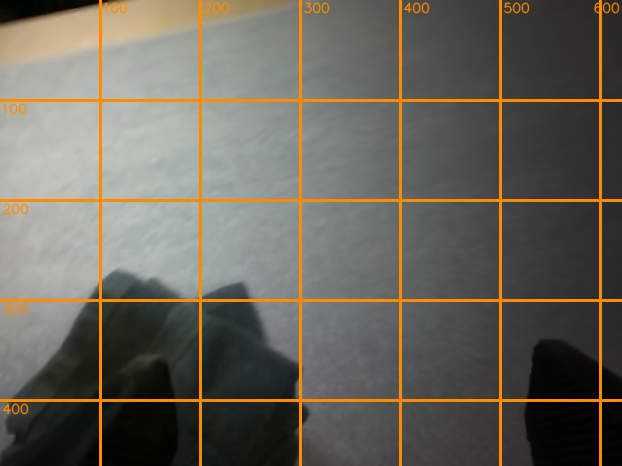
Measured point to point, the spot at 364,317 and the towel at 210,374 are 141 mm apart.
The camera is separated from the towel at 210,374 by 384 mm.
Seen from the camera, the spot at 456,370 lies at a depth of 455 mm.
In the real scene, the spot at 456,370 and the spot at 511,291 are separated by 83 mm, point to point.
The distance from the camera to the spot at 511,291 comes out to 484 mm.
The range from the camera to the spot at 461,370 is 455 mm.
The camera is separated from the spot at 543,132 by 555 mm.
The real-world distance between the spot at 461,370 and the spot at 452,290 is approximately 66 mm.
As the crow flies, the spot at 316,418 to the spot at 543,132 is 335 mm.
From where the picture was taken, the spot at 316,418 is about 438 mm away.
